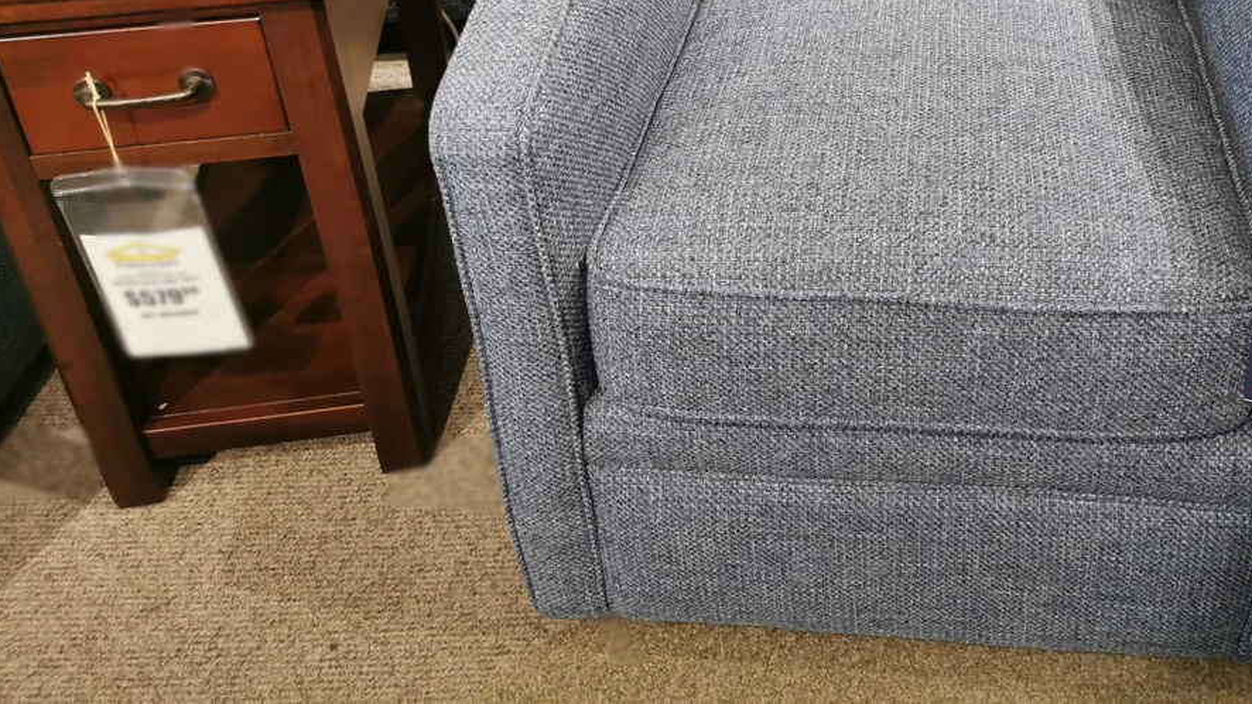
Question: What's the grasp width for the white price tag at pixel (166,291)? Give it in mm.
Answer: 110 mm

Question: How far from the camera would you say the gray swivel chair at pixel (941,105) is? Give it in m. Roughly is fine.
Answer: 1.68 m

